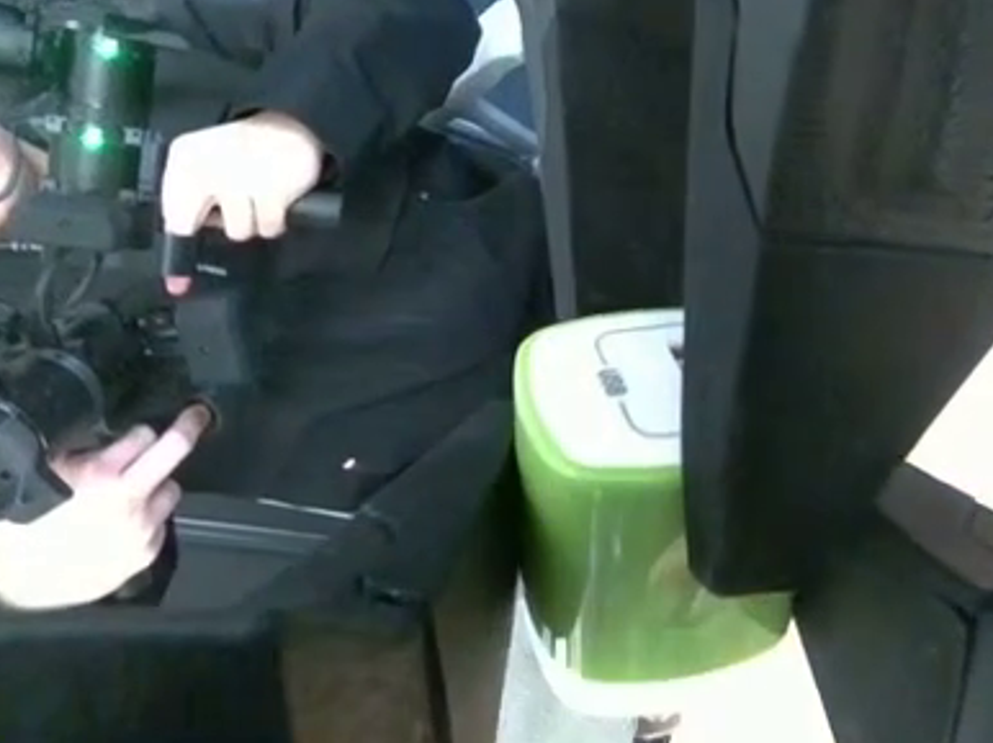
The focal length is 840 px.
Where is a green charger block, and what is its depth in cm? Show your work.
Location: (639, 636)
Endpoints: (551, 330), (690, 701)
Size in the image = sqrt((690 - 551)^2 + (701 - 330)^2) = 396 px
Real size: about 4.2 cm
Distance from the camera = focal length * real size / size in the image = 840 * 4.2 / 396 = 8.9 cm
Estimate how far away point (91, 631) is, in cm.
3.5
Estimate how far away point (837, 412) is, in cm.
6.7
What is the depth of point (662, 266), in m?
0.10
